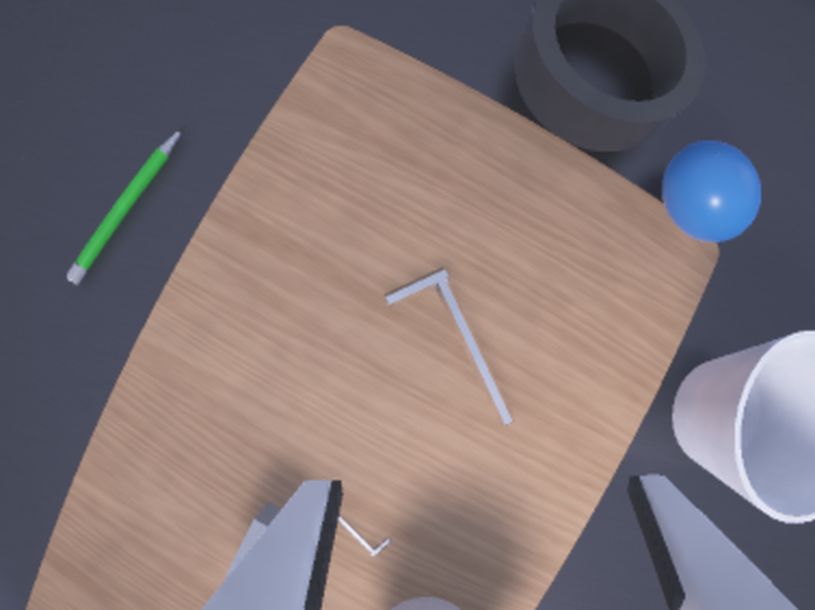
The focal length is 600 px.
To point my fingers straight at the hex key located at (x=362, y=539), up or down in my image?
Answer: down
Check the distance from my fingertips to the hex key located at (x=461, y=329). In millimeters, please. Roughly is fine.
Answer: 182
Vertically, in the tool's frame, how far is it from the tool tip's line to the pen located at (x=122, y=208) (millimeters)? Roughly is fine. Positive means up.
Answer: 20
In the wrist image, what vertical offset does the ball located at (x=712, y=191) have from the end effector's pointing axis (millimeters)? Roughly is fine. Use signs: + is up.
Answer: 31
how far from the cup located at (x=783, y=422) are the gripper tips right now
In millimeters, please. Roughly is fine.
Answer: 257
What planar nudge makes the fingers point straight at point (x=357, y=72) (millimeters)? Roughly is fine. Count left and up as positive.
Answer: 58, 82
Check whether the pen located at (x=122, y=208) lies right of the TCP. Write 1 for yes and 0 for no.
Answer: 0
Please tell me the depth of the pen located at (x=122, y=208) as seen from the camera. In millimeters, please. Roughly is fine.
Answer: 295
